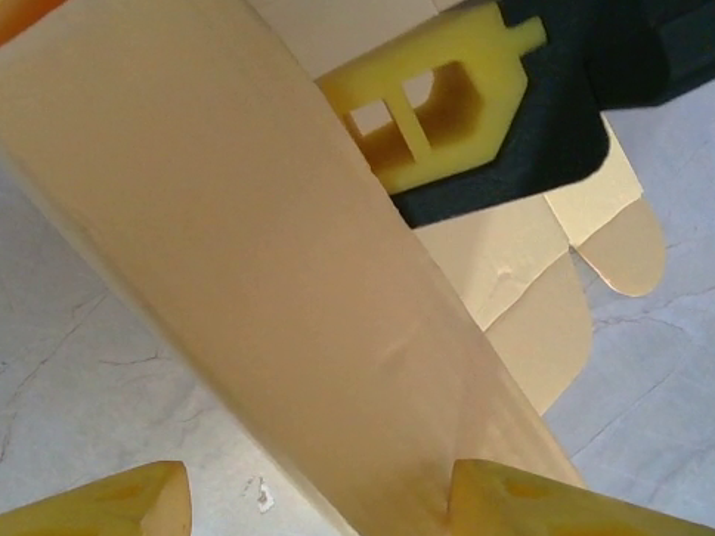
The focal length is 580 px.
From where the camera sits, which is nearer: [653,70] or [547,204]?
[653,70]

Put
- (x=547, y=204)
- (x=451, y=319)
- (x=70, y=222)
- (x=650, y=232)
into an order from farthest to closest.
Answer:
(x=650, y=232) > (x=547, y=204) > (x=451, y=319) > (x=70, y=222)

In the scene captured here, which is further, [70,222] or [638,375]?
[638,375]

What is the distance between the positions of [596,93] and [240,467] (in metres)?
0.15

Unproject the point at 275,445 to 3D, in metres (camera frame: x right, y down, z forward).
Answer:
(-0.012, 0.025, 0.081)

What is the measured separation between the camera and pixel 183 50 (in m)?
0.07

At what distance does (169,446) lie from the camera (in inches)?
6.77

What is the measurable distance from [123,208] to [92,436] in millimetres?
118

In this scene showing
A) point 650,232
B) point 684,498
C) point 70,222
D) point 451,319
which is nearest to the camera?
point 70,222

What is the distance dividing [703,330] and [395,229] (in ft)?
0.85

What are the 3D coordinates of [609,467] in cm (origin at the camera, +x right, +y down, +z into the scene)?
(11.1, 8.8, 26.2)

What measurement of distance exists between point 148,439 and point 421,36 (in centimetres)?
14.2

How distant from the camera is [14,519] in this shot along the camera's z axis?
67mm

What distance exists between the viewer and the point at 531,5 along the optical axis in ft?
0.23

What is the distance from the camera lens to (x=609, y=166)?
248mm

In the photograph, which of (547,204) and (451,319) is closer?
(451,319)

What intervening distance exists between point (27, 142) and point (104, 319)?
0.352 feet

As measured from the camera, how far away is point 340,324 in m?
0.08

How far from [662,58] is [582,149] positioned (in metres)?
0.01

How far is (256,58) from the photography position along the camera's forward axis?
0.250 ft

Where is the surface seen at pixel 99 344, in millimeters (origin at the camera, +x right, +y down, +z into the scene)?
(-74, 22, 161)

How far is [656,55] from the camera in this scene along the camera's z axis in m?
0.07

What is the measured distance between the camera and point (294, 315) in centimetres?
8.1
